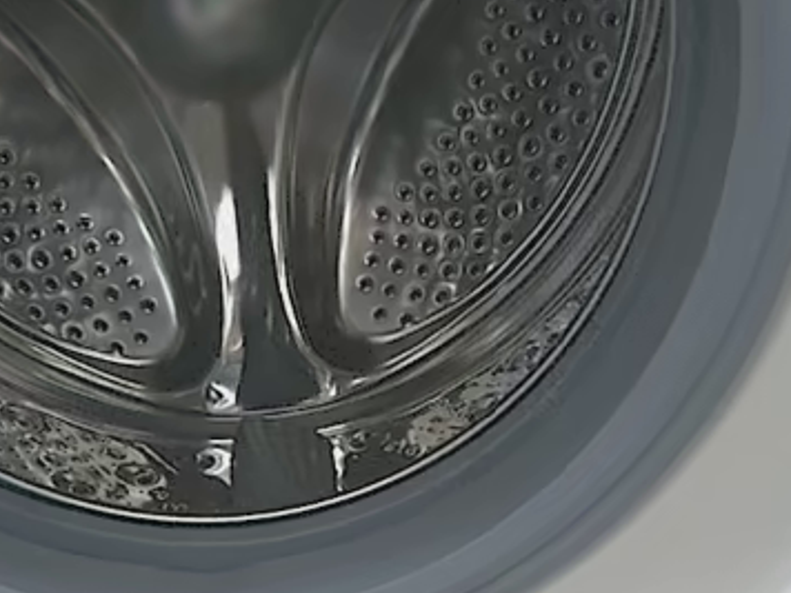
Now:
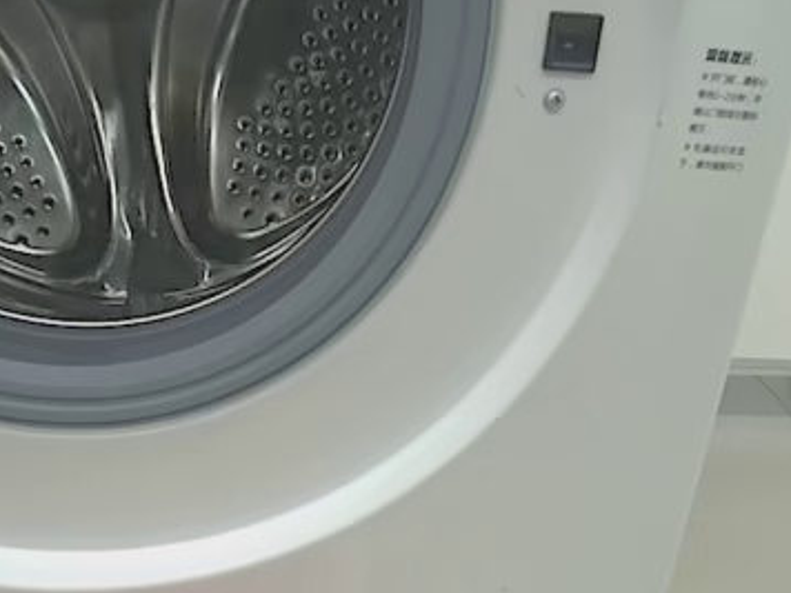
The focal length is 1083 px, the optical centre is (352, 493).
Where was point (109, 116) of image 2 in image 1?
[220, 208]
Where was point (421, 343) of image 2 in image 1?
[673, 580]
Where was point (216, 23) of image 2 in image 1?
[354, 96]
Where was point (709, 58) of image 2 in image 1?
out of view
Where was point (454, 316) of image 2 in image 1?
[723, 547]
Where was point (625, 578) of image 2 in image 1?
out of view
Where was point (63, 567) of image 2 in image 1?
out of view
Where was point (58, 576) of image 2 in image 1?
out of view
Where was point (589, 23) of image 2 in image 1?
out of view
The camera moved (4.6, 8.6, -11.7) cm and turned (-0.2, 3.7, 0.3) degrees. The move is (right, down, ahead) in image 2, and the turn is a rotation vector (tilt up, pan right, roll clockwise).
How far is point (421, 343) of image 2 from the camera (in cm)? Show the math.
Same point in image 1: (673, 580)
Lens distortion: small
Without the rotation = (673, 580) rotated by (0.2, -3.7, -0.3) degrees = (599, 573)
Shift in y = 573 - 343 = 230 px
Pixels from centre = 573 - 493 = 80 px
Depth = (focal length × move down - pixels from centre × move ahead) / shift = (1083 × 8.6 - 80 × (-11.7)) / 230 = (9313.8 - (-936)) / 230 = 10249.8 / 230 = 44.6 cm
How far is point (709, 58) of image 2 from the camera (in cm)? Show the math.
Same point in image 1: out of view, so can't triangulate
Depth by eye ≈ 37.6 cm
